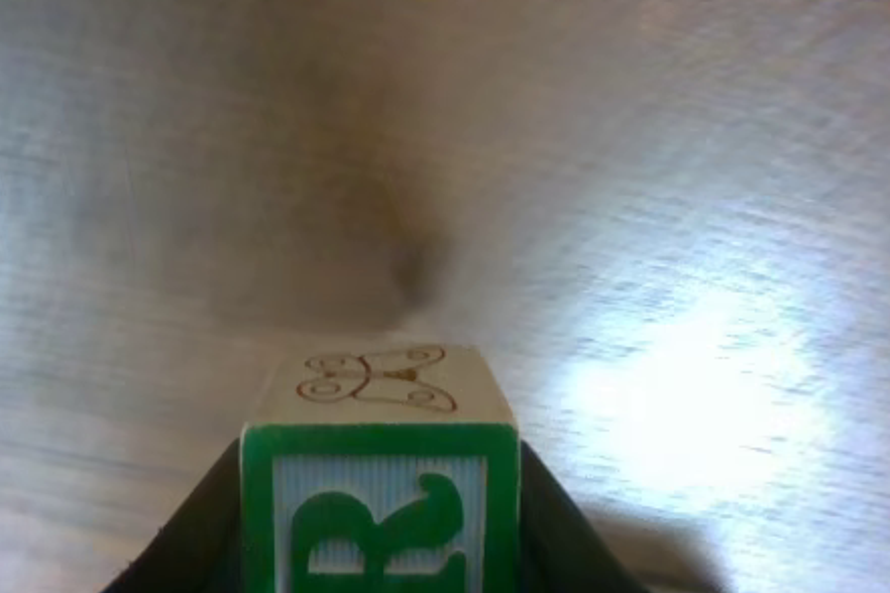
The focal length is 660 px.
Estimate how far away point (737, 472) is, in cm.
12.5
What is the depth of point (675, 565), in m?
0.139
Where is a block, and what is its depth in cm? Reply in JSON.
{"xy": [380, 430], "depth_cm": 6.7}
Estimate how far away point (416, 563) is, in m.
0.067
